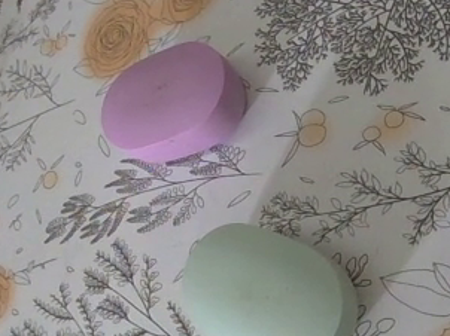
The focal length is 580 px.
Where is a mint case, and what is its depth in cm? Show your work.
Pixel: (268, 295)
Opposite edges: (184, 264), (349, 329)
Apparent size = √((349 - 184)² + (329 - 264)²) = 177 px
Physical size ≈ 6.0 cm
Depth = focal length · physical size / apparent size = 580 · 6.0 / 177 = 19.7 cm
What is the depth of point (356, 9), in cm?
22.3
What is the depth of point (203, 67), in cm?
22.0
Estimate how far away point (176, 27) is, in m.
0.268
